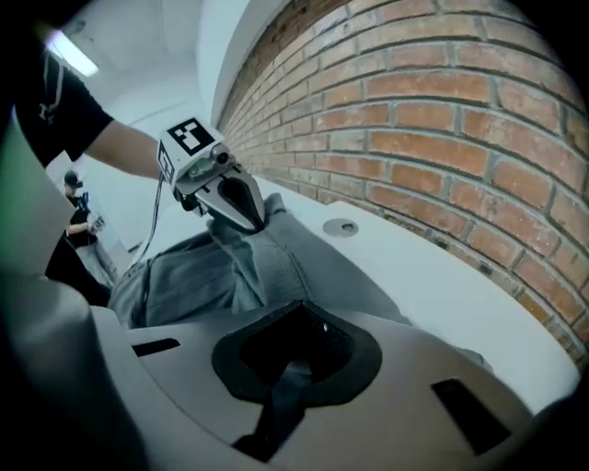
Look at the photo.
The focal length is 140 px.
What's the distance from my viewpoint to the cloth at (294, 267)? I'd estimate 5.6 in.
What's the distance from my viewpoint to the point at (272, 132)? I'd estimate 21.5 in.
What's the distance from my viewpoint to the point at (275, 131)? I'd estimate 20.6 in.
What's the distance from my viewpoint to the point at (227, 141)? I'd estimate 54.5 in.
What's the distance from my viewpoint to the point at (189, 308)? I'd estimate 5.4 in.
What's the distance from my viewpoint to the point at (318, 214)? I'd estimate 12.0 in.
